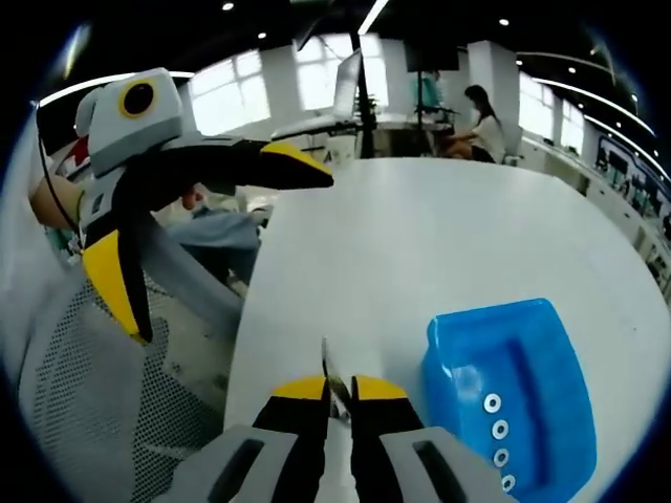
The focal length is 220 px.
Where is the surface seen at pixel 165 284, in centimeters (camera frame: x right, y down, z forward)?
(-15.6, 1.5, 15.5)

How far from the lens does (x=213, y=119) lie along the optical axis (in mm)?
3114

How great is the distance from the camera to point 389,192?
1.284 ft

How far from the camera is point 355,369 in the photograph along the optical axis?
162 mm

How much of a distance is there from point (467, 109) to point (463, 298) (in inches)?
186.39

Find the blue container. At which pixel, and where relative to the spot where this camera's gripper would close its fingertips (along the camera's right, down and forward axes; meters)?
(461, 356), offset (0.096, 0.010, 0.023)

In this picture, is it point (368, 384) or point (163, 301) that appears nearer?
point (368, 384)

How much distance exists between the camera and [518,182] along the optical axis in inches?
17.46

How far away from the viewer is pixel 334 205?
1.206 feet

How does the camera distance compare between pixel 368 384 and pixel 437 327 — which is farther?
pixel 437 327

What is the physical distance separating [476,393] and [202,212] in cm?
106.5

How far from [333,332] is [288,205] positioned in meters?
0.28

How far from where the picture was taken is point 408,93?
300.2cm

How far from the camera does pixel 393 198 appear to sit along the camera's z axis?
37.1 centimetres

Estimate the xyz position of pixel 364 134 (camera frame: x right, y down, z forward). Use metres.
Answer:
(0.097, -0.495, 0.709)

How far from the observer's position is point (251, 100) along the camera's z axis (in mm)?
2982

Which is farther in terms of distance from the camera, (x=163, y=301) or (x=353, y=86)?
(x=353, y=86)

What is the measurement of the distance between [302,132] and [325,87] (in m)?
3.71

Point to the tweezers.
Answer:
[328,373]
